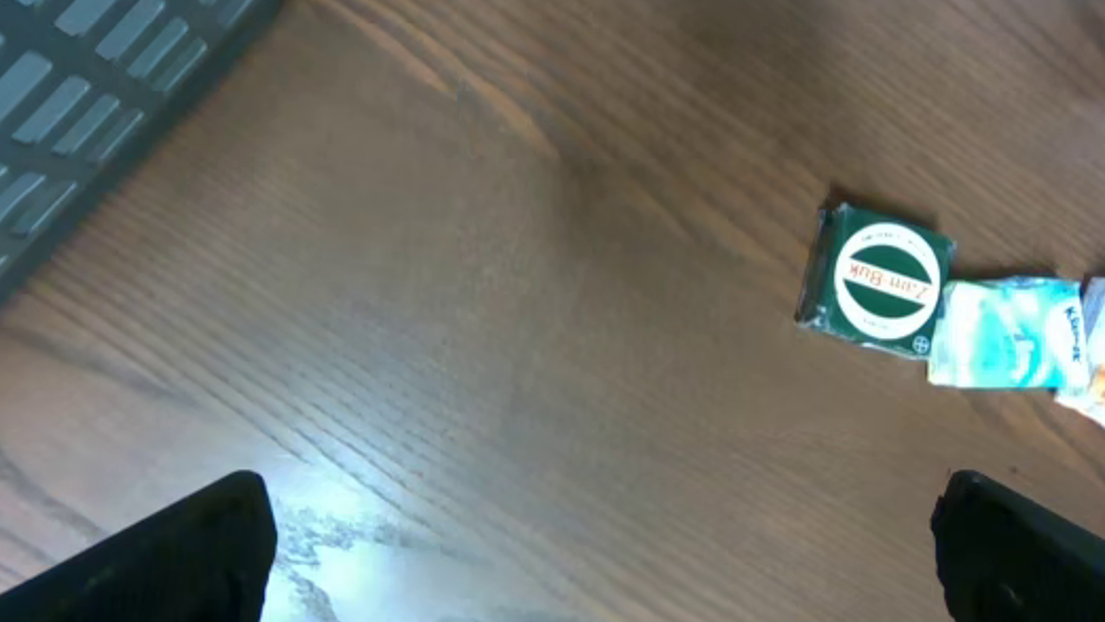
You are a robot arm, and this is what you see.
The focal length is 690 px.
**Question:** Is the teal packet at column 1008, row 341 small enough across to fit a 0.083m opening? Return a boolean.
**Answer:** True

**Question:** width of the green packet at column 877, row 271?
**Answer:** Somewhere near 0.064m.

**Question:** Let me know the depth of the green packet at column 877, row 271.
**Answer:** Depth: 0.330m.

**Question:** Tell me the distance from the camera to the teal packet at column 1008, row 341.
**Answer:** It's about 0.333m away.

